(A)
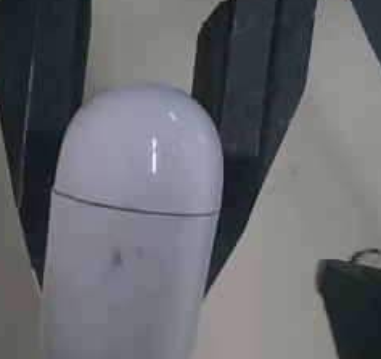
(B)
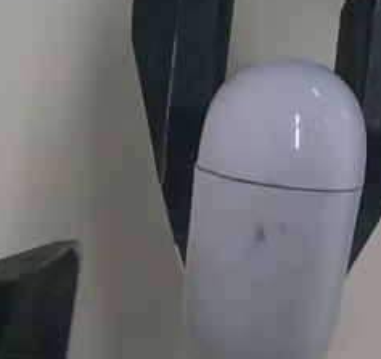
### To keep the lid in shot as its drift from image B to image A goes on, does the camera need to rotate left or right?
left

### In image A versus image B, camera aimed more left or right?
right

